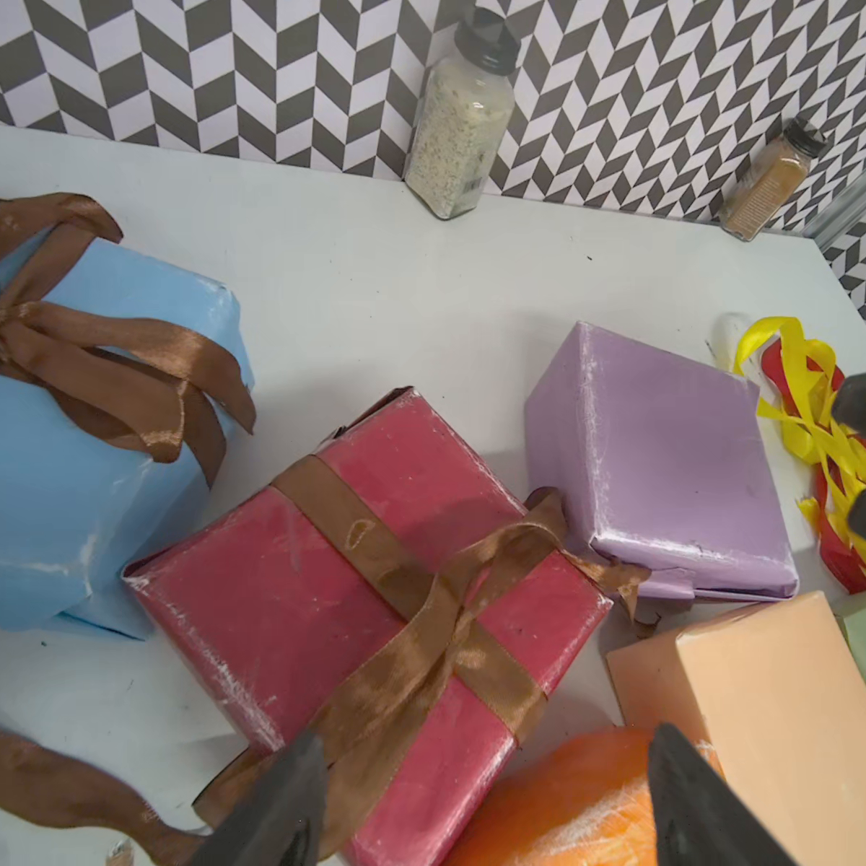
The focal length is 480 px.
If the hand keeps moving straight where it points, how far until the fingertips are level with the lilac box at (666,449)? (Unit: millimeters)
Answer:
about 185 mm
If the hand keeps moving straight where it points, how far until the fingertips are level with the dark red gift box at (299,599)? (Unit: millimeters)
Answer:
about 75 mm
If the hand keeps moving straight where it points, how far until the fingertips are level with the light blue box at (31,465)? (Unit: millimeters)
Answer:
about 80 mm
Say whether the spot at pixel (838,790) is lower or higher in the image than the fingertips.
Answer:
lower
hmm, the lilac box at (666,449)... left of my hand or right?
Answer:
right
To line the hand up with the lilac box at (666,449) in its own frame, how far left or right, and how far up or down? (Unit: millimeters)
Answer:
right: 124 mm, down: 36 mm
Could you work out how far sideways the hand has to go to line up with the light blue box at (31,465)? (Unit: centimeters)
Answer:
left: 14.0 cm
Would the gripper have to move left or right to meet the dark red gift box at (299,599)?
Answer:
left
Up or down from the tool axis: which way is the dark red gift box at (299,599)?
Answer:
down
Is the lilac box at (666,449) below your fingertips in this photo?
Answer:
no
